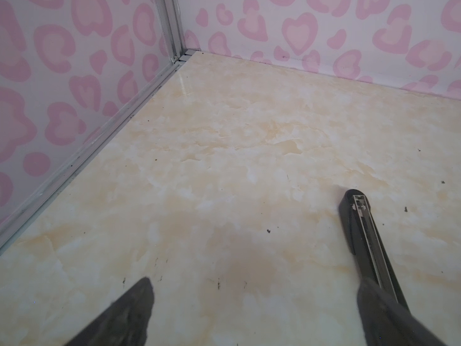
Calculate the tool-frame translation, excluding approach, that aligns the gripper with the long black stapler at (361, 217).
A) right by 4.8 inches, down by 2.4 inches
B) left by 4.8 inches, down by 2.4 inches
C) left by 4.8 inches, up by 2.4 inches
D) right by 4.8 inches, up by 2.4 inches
A) right by 4.8 inches, down by 2.4 inches
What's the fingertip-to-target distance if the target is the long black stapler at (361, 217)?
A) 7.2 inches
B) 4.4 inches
A) 7.2 inches
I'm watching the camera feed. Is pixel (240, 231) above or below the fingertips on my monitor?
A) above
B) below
A) above
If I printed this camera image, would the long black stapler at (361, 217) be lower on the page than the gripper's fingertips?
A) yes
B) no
B) no
